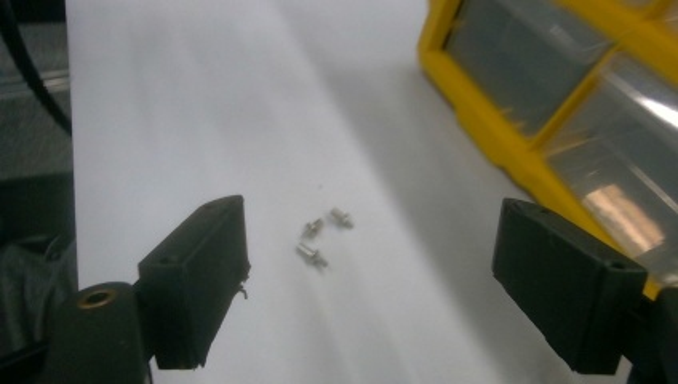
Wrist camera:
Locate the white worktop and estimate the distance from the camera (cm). (160, 120), 24.3cm
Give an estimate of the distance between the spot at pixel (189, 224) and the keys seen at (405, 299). I don't see any keys in this image.
